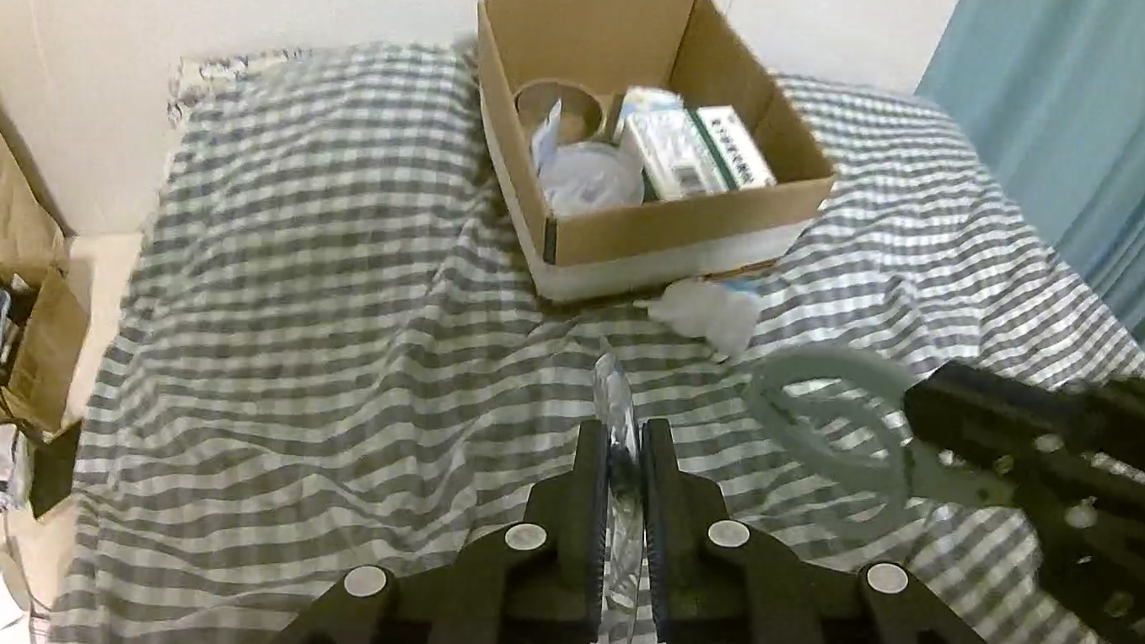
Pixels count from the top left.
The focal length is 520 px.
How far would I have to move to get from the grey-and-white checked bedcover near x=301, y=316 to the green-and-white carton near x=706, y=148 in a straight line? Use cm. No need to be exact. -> approx. 26 cm
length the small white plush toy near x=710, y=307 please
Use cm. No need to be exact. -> approx. 6 cm
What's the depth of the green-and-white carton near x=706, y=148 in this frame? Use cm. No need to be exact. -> approx. 30 cm
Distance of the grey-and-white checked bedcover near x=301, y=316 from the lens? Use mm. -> approx. 272 mm
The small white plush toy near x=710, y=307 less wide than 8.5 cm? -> yep
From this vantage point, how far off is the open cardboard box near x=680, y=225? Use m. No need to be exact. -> approx. 0.28 m
